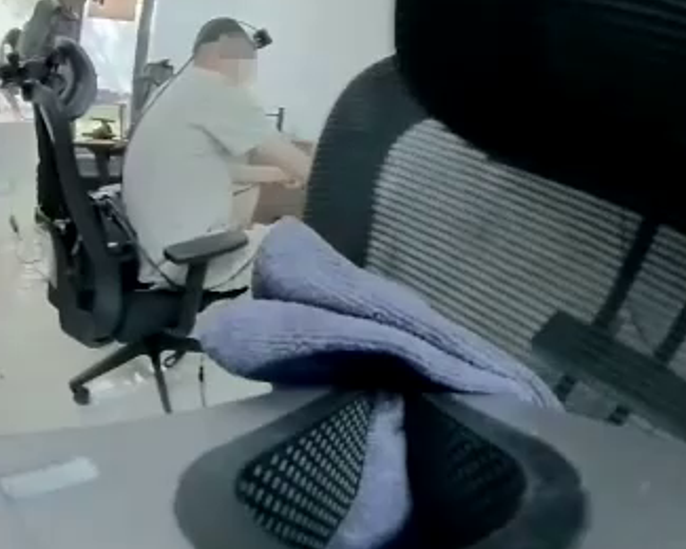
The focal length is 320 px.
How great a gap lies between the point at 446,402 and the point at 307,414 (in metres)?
0.039

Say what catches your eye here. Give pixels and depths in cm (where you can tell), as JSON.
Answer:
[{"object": "mesh backrest", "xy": [566, 256]}, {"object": "blue cloth", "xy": [357, 328], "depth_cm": 9.2}]

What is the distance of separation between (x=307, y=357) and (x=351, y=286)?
0.081 feet

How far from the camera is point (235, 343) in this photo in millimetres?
96

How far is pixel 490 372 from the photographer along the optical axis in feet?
0.300

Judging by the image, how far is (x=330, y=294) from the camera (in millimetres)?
97

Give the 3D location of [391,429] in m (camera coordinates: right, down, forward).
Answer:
(0.015, 0.053, 0.106)

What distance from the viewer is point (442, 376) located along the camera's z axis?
90 mm

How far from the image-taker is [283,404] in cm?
8.9

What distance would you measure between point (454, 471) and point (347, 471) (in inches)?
1.36

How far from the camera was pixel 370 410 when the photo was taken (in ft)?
0.348

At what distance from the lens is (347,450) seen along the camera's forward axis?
96 mm

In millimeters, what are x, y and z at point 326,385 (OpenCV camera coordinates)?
(-6, 35, 101)

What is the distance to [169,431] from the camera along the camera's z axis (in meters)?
0.069
